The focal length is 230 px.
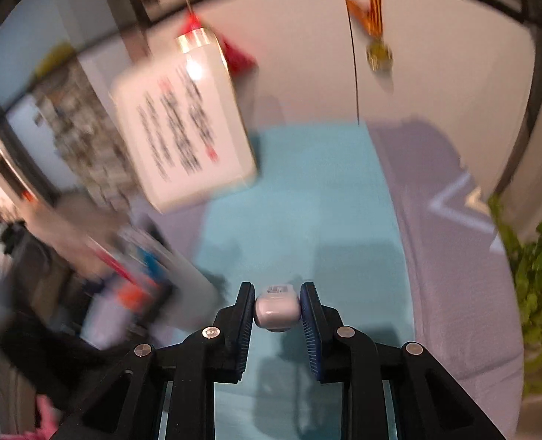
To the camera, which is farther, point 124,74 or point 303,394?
point 124,74

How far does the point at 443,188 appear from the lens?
0.845 ft

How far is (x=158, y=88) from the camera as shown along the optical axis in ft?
0.921

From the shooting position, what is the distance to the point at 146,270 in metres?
0.150

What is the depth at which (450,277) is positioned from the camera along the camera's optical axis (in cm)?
18.9

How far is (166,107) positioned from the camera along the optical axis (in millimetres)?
295

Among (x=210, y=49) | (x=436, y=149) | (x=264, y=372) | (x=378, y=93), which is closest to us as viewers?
(x=264, y=372)

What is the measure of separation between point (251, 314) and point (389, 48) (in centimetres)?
58.1

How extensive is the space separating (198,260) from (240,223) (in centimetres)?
7.5

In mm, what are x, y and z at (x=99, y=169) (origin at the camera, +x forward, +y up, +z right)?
(1031, 306, -990)

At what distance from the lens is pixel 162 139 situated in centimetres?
31.6

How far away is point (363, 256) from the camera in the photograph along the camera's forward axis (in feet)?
0.775

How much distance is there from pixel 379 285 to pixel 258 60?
549 mm

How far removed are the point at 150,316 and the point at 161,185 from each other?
261 mm

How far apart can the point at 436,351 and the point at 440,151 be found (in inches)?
12.56

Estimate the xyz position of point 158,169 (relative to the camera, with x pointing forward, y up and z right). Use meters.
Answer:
(0.336, 0.084, -0.183)

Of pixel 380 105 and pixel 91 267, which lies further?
pixel 91 267

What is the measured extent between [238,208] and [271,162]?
0.105 m

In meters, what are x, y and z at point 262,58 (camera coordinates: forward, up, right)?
(0.463, 0.398, -0.022)

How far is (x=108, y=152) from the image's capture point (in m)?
0.899

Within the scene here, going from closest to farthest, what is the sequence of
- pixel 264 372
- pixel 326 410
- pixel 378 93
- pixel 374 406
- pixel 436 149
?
pixel 374 406, pixel 326 410, pixel 264 372, pixel 436 149, pixel 378 93

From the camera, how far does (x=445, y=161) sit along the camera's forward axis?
11.28 inches
